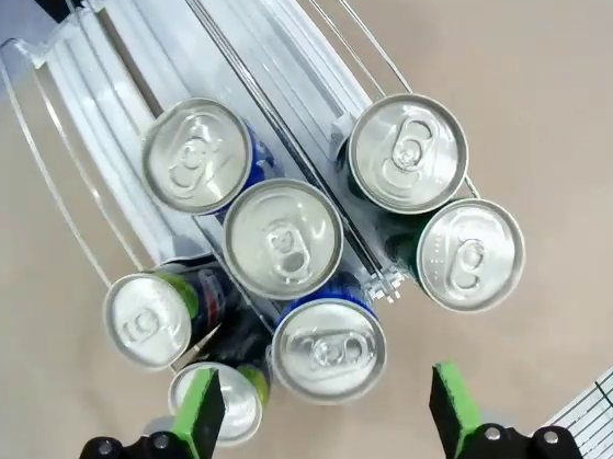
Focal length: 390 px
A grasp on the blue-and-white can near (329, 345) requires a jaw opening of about two inches.
